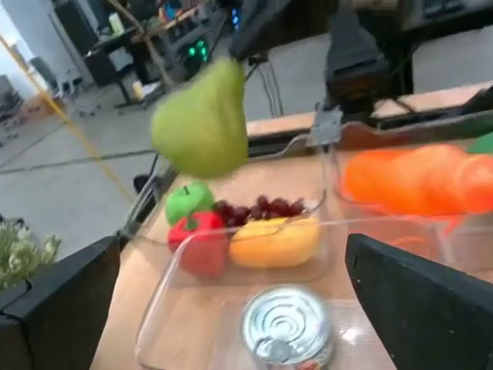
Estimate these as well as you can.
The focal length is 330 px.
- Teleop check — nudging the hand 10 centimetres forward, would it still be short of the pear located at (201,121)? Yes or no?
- yes
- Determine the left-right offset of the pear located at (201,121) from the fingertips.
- Just about 0.011 metres left.
